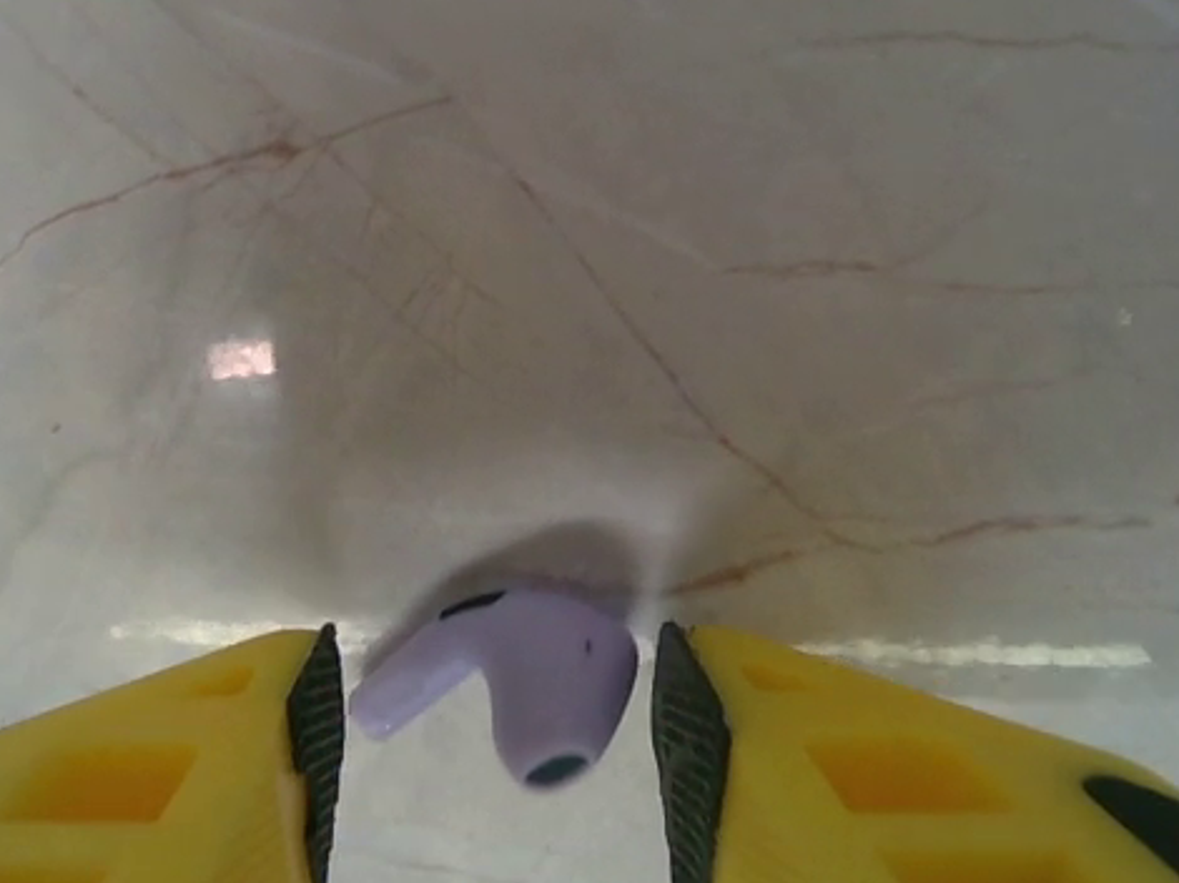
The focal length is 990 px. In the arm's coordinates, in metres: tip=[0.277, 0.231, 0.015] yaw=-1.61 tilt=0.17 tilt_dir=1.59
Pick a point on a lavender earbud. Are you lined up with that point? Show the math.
Lavender earbud: pixel (555, 660)
Where the gripper would land: (495, 678)
Offset right in the picture ≈ 0.005 m
Offset up in the picture ≈ 0.004 m
Picture right, in the arm's axes = (cos(yaw), sin(yaw)) = (cos(-1.61), sin(-1.61)) = (-0.039, -0.999)
Picture up, in the arm's axes = (-sin(yaw), cos(yaw)) = (0.999, -0.039)
Move = offset right × picture right + offset up × picture up = 0.005 × (-0.039, -0.999) + 0.004 × (0.999, -0.039) = (0.004, -0.005) m
Goal = tip + move = (0.277, 0.231) + (0.004, -0.005) = (0.281, 0.226) m
Length of the move = √(0.004² + (-0.005)²) = 0.006 m
Lined up (within 0.02 m)? 0.006 < 0.02, so yes
